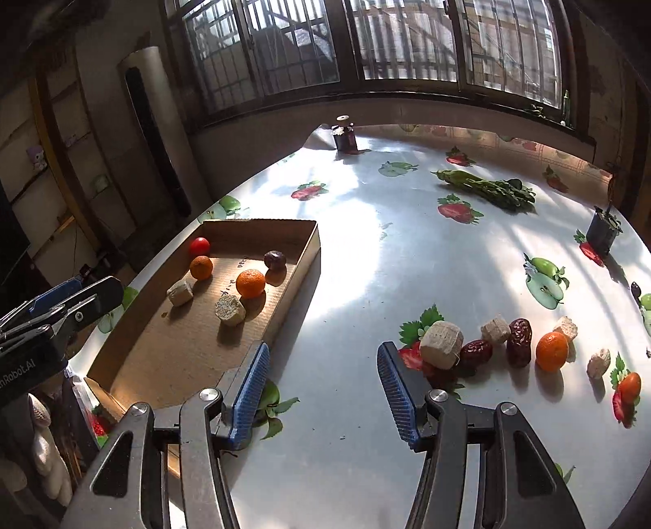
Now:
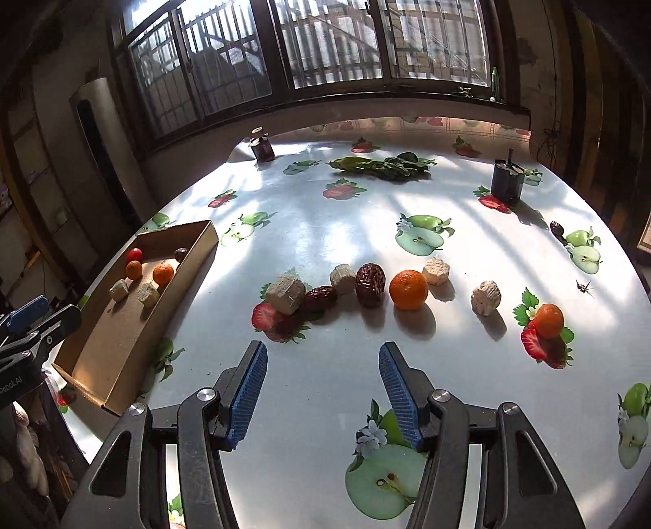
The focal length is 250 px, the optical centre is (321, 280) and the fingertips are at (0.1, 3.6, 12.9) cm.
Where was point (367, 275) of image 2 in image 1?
[519, 332]
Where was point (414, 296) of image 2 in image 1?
[560, 361]
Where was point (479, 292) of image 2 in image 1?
[598, 359]
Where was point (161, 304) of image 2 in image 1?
[268, 332]
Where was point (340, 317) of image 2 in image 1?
[491, 376]
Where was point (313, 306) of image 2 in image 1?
[471, 363]
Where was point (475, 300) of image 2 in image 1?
[592, 365]
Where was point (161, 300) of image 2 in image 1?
[268, 327]
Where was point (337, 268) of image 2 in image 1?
[496, 321]
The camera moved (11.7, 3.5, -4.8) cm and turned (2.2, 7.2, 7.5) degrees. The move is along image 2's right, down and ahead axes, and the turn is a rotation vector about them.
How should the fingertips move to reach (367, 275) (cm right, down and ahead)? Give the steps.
Same point in image 1: (519, 332)
Lens distortion: too large to triangulate
Depth ≈ 22.7 cm
Right of the camera = (x - centre x) · depth / focal length = (367 - 321) · 22.7 / 250 = 4.2 cm
Down from the camera = (y - centre y) · depth / focal length = (275 - 280) · 22.7 / 250 = -0.5 cm
From the fingertips = (right, down, depth) - fingertips = (4.2, -0.5, 22.7) - (0.1, 3.6, 12.9) = (4.1, -4.1, 9.8) cm
Would the fingertips close on that exact spot? no
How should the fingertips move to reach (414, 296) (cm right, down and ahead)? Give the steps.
Same point in image 1: (560, 361)
Lens distortion: too large to triangulate
Depth ≈ 20.3 cm
Right of the camera ≈ 8.0 cm
Down from the camera ≈ 1.3 cm
From the fingertips = (right, down, depth) - fingertips = (8.0, 1.3, 20.3) - (0.1, 3.6, 12.9) = (7.9, -2.3, 7.4) cm
Would the fingertips close on that exact spot? no
